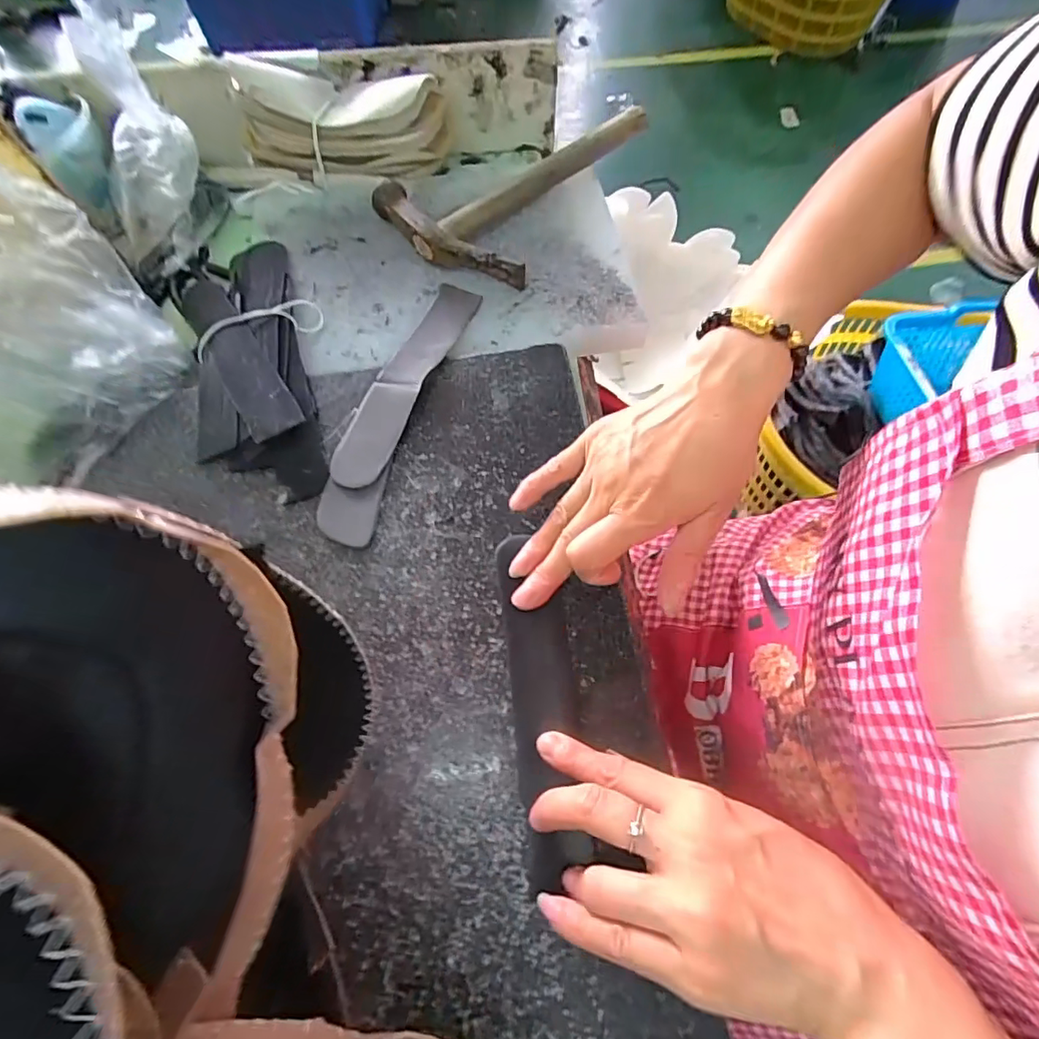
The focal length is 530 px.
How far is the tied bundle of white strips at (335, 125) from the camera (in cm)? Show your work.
Endpoints: (239, 111), (449, 132)
Actual span ≈ 17.6 cm
Span in pixels = √((449 - 239)² + (132 - 111)²) = 211 px
Depth = focal length · actual span / span in pixels = 530 · 17.6 / 211 = 44.2 cm
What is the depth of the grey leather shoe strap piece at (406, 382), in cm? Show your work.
Endpoints: (459, 288), (342, 487)
Actual span ≈ 16.1 cm
Span in pixels = √((459 - 342)² + (487 - 288)²) = 231 px
Depth = focal length · actual span / span in pixels = 530 · 16.1 / 231 = 36.9 cm
